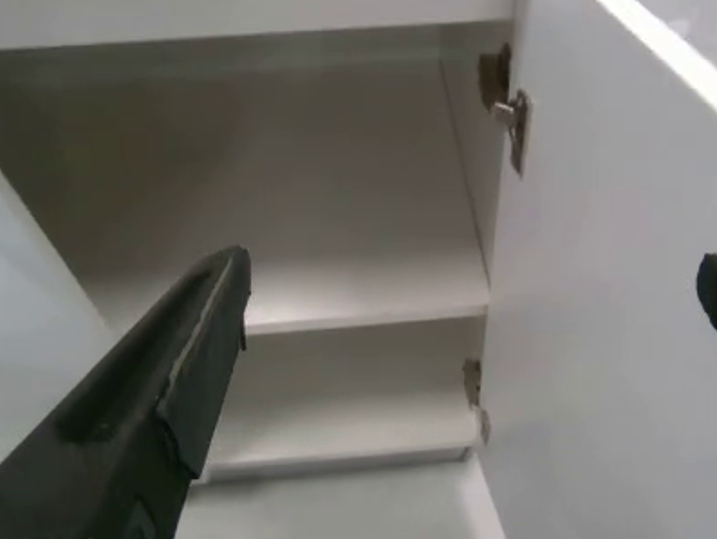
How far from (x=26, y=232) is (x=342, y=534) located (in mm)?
568

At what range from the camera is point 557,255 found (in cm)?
37.0

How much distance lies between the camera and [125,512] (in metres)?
0.076

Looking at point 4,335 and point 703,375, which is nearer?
point 703,375

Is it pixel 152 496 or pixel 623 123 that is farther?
pixel 623 123

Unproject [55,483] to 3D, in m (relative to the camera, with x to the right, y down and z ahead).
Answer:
(-0.035, 0.025, 0.073)

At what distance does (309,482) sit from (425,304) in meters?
0.421

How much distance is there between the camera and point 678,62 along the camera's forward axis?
0.222 m

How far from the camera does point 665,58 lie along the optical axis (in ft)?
0.738

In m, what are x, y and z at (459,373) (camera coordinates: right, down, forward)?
(0.142, 0.146, 0.816)

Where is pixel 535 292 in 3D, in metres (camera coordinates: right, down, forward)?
(0.131, 0.017, 0.424)

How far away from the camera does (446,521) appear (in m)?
0.801

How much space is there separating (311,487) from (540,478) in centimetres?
45.0

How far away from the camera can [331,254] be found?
2.081 ft

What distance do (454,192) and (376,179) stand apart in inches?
3.71

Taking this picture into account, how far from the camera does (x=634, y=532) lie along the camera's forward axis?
1.075 ft

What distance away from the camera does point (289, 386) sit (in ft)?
2.744

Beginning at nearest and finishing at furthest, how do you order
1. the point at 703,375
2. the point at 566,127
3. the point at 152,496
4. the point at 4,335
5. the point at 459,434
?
the point at 152,496, the point at 703,375, the point at 566,127, the point at 4,335, the point at 459,434

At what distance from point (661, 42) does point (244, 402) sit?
71.6cm

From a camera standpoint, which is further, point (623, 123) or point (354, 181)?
point (354, 181)

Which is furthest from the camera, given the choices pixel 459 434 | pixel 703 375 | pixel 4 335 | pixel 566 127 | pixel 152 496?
pixel 459 434

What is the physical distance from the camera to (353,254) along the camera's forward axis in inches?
24.85

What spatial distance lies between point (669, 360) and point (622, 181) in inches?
3.45
